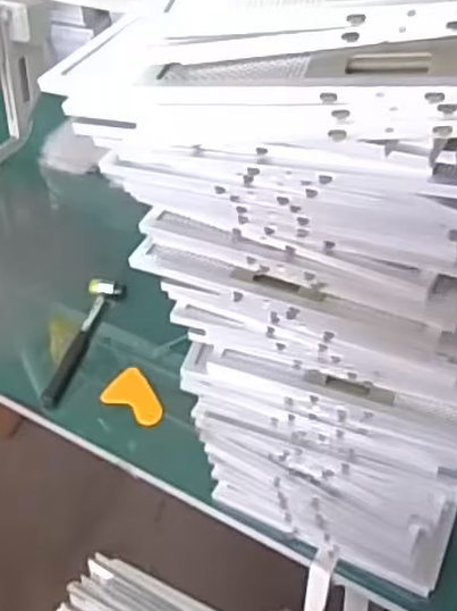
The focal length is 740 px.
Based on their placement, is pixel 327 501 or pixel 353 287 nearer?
pixel 353 287

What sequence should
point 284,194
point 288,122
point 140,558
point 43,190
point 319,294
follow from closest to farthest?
point 288,122, point 284,194, point 319,294, point 140,558, point 43,190

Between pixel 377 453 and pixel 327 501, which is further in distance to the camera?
pixel 327 501

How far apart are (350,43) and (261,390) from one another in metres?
0.456

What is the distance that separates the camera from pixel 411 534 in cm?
86.3

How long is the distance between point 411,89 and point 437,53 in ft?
0.110

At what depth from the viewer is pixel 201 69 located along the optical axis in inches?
16.13

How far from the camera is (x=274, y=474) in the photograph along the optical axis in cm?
93.2

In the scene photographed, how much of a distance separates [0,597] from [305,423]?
125.6 centimetres

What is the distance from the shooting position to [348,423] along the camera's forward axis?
2.493 ft

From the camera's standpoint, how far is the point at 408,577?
0.897 metres

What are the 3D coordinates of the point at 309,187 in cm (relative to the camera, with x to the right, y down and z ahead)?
(5.8, -8.5, 52.8)

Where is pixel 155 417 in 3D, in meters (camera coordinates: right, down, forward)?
(-0.103, 0.155, 1.079)

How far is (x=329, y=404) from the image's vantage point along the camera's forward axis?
716mm

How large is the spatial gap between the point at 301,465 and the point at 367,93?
1.848 feet

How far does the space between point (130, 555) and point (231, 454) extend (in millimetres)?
825

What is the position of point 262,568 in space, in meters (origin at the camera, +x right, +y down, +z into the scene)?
(0.064, 0.501, 1.521)

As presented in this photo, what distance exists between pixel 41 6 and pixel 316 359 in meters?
0.583

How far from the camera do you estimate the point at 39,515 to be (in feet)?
6.584

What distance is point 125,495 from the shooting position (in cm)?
172.0

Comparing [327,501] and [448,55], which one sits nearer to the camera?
[448,55]

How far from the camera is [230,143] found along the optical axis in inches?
20.17

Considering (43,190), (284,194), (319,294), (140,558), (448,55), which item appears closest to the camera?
(448,55)
